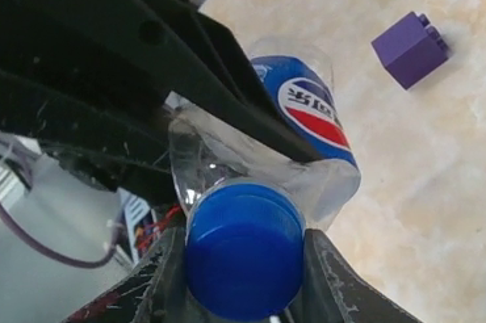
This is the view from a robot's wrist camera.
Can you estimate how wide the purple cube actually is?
0.045 m

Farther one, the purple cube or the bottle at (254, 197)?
the purple cube

